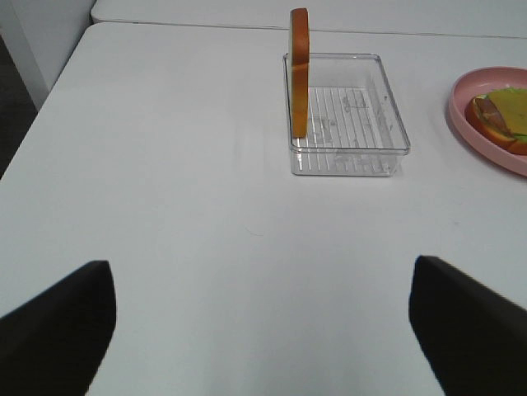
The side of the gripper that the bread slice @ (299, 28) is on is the right.
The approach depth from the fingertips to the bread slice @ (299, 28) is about 0.381 m.
